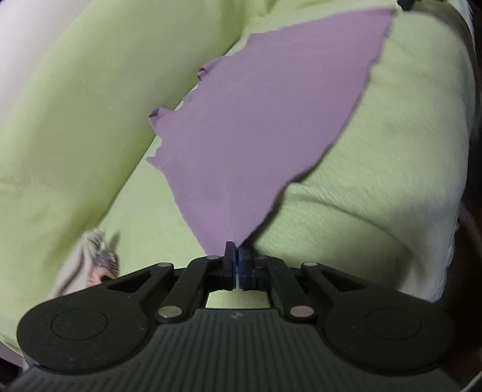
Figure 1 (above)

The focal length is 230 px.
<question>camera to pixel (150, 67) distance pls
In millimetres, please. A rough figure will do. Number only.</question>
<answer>465</answer>
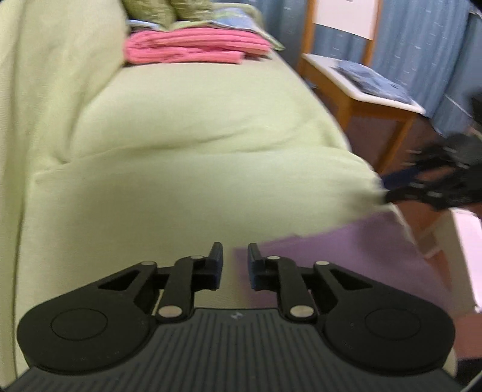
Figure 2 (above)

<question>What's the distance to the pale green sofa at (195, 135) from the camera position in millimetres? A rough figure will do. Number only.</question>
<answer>364</answer>
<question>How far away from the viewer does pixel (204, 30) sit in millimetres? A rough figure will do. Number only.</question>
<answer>511</answer>
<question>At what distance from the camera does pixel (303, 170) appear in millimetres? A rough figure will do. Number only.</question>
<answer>337</answer>
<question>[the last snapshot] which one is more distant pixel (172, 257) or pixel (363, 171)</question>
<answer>pixel (363, 171)</answer>
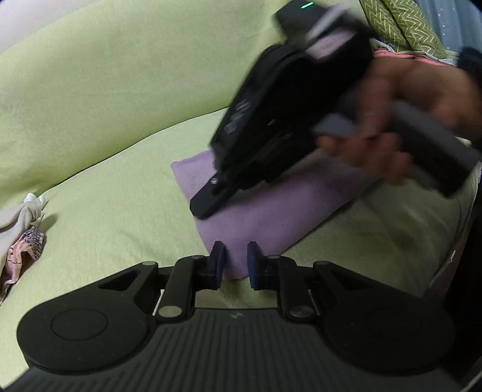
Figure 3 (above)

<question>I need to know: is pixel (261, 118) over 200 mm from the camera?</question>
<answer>Nope.</answer>
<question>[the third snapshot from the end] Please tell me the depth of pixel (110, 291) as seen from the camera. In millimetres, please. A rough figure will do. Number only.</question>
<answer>65</answer>
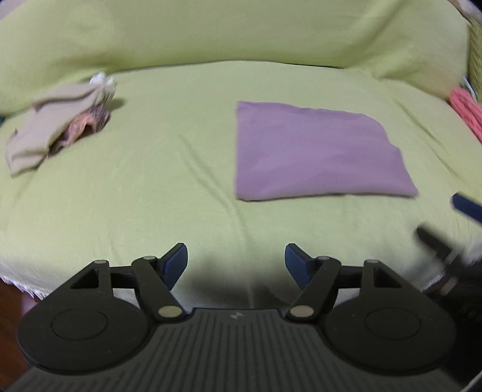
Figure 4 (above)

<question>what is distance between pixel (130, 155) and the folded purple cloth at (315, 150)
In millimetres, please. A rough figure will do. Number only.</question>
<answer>268</answer>
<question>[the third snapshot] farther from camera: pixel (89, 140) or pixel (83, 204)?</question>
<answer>pixel (89, 140)</answer>
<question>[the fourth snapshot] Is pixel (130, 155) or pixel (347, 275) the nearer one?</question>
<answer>pixel (347, 275)</answer>
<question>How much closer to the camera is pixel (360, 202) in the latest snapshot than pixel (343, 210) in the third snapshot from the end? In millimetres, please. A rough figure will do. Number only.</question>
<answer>50</answer>
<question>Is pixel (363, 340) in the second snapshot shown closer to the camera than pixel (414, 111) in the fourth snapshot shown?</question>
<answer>Yep.</answer>
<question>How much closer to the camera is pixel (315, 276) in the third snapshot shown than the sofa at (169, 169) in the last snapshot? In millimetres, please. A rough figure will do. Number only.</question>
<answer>197</answer>
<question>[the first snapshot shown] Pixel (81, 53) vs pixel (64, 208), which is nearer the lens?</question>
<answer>pixel (81, 53)</answer>
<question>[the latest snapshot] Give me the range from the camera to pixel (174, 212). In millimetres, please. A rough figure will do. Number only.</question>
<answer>241</answer>
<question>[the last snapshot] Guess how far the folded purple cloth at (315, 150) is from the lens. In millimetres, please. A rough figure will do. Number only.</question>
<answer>287</answer>
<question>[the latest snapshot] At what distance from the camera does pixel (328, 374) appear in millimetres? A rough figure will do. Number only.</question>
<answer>35</answer>
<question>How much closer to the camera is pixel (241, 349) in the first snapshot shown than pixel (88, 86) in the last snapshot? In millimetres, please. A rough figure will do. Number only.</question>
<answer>299</answer>
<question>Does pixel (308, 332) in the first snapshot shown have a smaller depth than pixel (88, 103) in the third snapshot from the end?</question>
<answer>Yep.</answer>
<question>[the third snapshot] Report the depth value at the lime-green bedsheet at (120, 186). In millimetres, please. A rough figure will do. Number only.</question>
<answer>340</answer>
